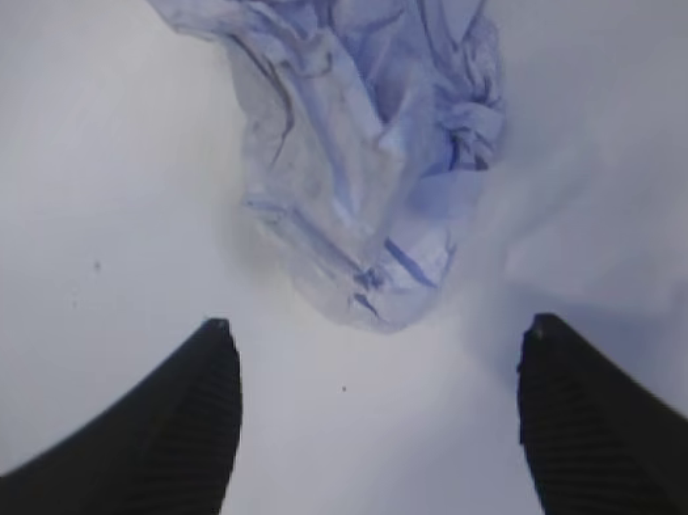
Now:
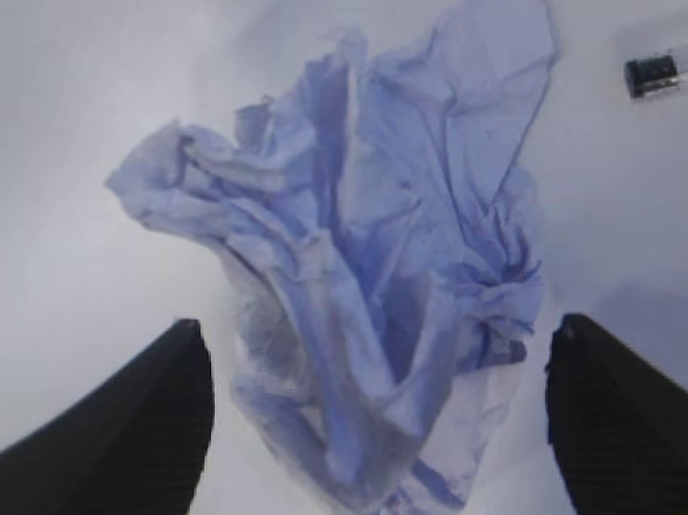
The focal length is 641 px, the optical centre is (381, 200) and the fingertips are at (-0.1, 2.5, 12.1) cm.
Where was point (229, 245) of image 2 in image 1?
[246, 44]
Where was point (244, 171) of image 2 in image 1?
out of view
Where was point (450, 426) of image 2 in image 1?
[424, 221]
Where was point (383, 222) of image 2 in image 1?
[372, 28]
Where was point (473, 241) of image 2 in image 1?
[445, 72]
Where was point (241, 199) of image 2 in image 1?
[257, 2]
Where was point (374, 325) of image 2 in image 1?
[368, 93]
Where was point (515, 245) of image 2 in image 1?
[480, 79]
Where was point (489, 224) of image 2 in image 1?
[458, 60]
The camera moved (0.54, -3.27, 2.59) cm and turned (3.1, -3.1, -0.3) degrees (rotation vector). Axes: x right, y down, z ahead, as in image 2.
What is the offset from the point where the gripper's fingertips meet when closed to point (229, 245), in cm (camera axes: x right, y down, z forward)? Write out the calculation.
In image 1: (246, 44)
Lens distortion: small
Without the rotation = (246, 44) rotated by (-3.1, 3.1, 0.3) degrees = (284, 81)
Disparity in y = 81 − 245 = -164 px
Pixels from centre = 81 − 200 = -119 px
Depth = (focal length × move down − pixels from centre × move ahead) ÷ disparity = (641 × (-3.27) − (-119) × 2.59) ÷ (-164) = (-2096.07 − (-308.21)) ÷ (-164) = -1787.86 ÷ (-164) = 10.9 cm
Right of the camera = (x − centre x) × depth ÷ focal length = (229 − 381) × 10.9 ÷ 641 = -2.6 cm
Down from the camera = (y − centre y) × depth ÷ focal length = (245 − 200) × 10.9 ÷ 641 = 0.8 cm
Offset = (right, down, depth) − fingertips = (-2.6, 0.8, 10.9) − (-0.1, 2.5, 12.1) = (-2.5, -1.7, -1.2) cm
Between the fingers? no
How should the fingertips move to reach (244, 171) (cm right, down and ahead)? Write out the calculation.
In image 1: out of view, so can't triangulate
Depth by eye ≈ 10.8 cm
Right of the camera = (x − centre x) × depth ÷ focal length = (244 − 381) × 10.8 ÷ 641 = -2.3 cm
Down from the camera = (y − centre y) × depth ÷ focal length = (171 − 200) × 10.8 ÷ 641 = -0.5 cm
Offset = (right, down, depth) − fingertips = (-2.3, -0.5, 10.8) − (-0.1, 2.5, 12.1) = (-2.2, -3.0, -1.3) cm
Between the fingers? no
